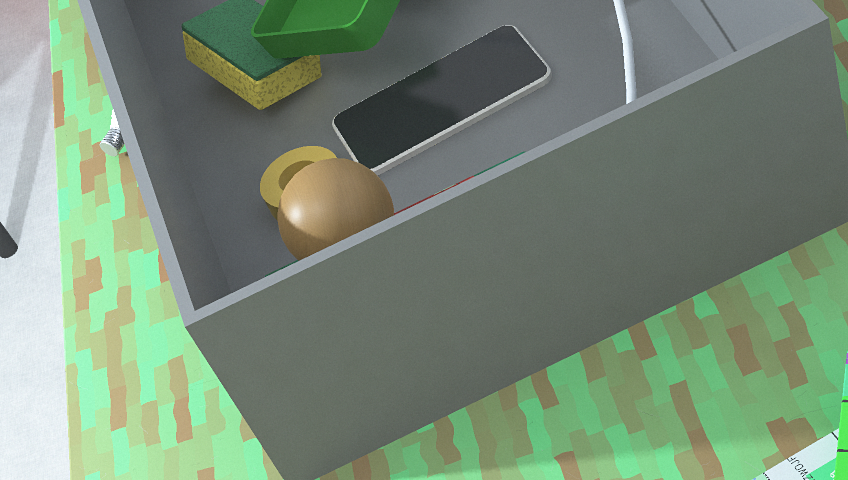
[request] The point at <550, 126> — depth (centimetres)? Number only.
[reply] 117.9
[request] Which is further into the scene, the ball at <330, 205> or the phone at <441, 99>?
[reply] phone
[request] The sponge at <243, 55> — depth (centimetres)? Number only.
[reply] 125.7
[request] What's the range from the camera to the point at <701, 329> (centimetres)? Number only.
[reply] 102.5
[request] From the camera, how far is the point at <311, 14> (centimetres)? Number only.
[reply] 125.2
